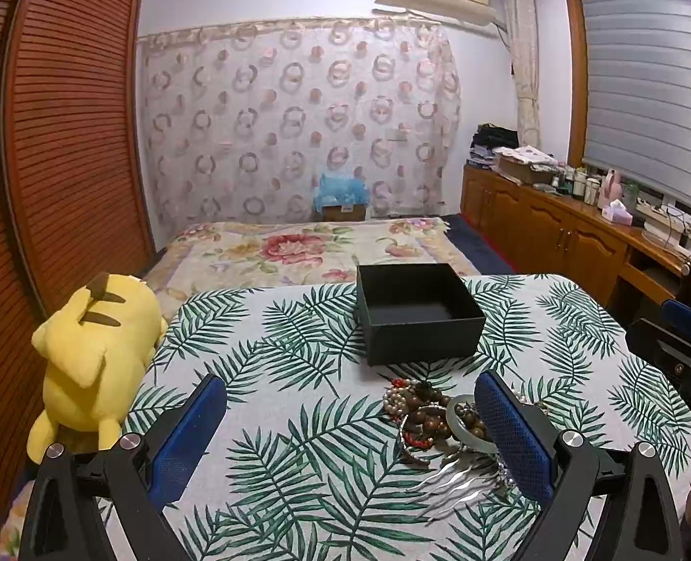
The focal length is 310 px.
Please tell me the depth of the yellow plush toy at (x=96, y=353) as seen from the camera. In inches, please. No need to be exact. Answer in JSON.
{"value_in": 16}
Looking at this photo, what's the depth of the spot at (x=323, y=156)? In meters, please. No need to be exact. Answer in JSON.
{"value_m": 2.04}
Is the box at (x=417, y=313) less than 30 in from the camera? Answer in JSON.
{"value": true}
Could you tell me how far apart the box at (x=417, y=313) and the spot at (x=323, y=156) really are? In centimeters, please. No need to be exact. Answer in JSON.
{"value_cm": 189}
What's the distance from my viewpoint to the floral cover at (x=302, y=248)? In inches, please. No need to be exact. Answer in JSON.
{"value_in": 50}
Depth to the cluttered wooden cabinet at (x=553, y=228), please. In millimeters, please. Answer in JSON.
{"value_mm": 1365}
